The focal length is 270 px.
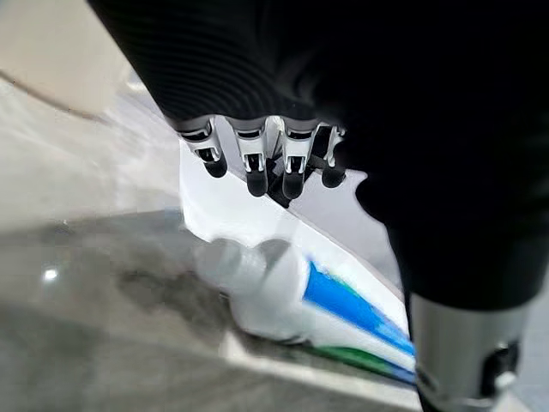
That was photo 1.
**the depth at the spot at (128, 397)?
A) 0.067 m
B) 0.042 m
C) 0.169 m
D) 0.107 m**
D)

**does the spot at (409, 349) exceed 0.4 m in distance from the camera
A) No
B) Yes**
A)

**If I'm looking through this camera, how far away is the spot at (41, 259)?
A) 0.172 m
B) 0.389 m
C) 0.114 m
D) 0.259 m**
C)

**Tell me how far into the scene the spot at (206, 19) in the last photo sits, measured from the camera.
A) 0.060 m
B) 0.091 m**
A)

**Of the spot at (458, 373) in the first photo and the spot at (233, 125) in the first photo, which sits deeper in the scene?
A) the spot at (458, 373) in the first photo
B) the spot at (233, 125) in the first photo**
B)

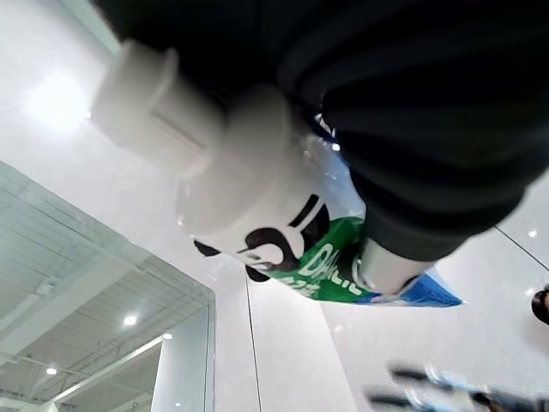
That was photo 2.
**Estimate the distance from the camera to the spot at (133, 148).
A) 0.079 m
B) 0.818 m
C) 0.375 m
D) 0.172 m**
A)

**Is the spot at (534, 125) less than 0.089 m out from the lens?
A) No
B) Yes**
B)

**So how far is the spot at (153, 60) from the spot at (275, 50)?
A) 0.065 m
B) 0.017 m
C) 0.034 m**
C)

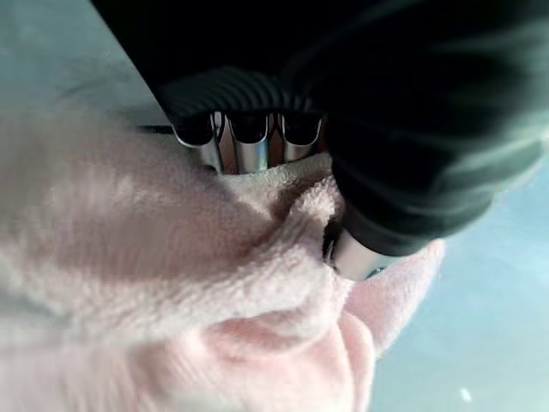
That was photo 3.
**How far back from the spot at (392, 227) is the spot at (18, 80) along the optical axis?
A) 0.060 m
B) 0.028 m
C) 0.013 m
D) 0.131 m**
D)

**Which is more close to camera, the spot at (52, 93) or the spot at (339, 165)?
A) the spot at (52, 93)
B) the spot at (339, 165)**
B)

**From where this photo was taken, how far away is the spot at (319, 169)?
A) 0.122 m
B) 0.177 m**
A)

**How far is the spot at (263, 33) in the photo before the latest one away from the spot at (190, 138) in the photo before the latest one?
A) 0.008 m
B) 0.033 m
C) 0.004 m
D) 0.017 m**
B)

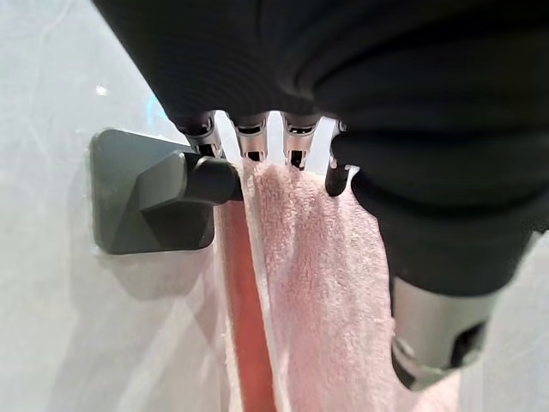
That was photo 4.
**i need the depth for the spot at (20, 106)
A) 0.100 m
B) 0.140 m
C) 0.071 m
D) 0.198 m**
B)

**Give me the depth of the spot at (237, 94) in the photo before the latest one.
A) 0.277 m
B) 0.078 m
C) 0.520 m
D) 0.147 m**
B)

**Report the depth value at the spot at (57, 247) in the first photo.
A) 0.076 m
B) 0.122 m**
B)

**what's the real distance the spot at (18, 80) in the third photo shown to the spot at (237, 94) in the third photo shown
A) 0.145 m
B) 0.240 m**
B)

